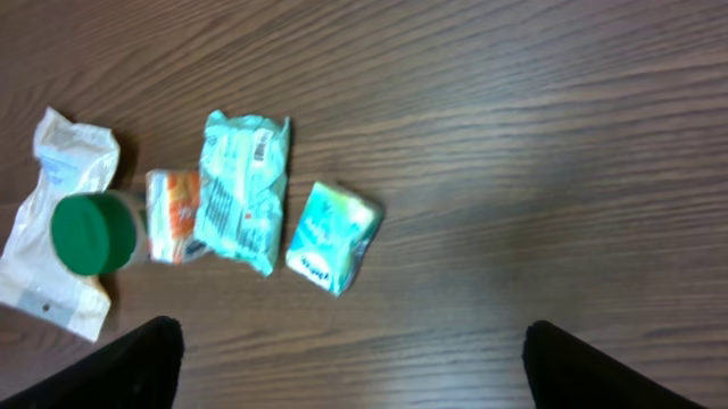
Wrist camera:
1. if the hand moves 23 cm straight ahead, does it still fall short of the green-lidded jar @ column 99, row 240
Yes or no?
No.
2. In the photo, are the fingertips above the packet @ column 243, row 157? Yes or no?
No.
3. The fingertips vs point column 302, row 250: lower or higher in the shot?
Lower.
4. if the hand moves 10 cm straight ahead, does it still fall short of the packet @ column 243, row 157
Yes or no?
Yes.
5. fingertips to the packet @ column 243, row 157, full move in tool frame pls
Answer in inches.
3.8 in to the left, 0.8 in down, 8.6 in forward.
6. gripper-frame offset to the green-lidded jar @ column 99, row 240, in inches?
7.9 in to the left, 2.8 in down, 6.6 in forward.
